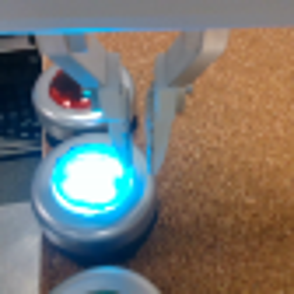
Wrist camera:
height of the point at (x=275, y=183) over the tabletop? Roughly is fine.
~0 cm
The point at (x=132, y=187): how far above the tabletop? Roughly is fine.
~4 cm
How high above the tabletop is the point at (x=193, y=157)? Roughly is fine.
~0 cm
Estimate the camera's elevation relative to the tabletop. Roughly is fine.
~21 cm
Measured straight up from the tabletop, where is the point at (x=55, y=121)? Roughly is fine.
~3 cm
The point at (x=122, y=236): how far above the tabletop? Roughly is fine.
~3 cm
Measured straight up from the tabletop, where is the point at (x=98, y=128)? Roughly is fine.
~3 cm
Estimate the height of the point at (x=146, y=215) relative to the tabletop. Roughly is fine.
~3 cm
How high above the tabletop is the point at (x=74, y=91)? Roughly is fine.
~4 cm
